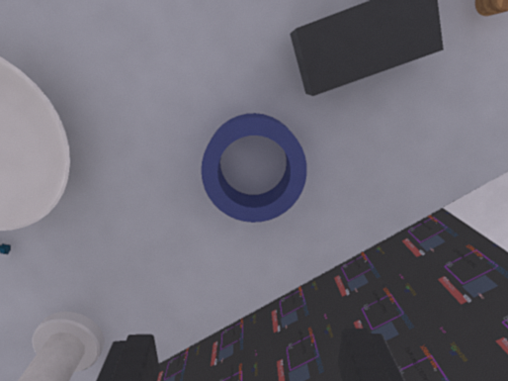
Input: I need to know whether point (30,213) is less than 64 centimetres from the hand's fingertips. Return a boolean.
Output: True
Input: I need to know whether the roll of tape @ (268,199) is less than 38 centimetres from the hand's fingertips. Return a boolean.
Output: True
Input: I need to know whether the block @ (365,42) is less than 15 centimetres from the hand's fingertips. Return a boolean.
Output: False
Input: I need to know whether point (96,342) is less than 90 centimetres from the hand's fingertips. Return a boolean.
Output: True
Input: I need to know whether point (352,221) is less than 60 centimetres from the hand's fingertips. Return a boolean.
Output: True
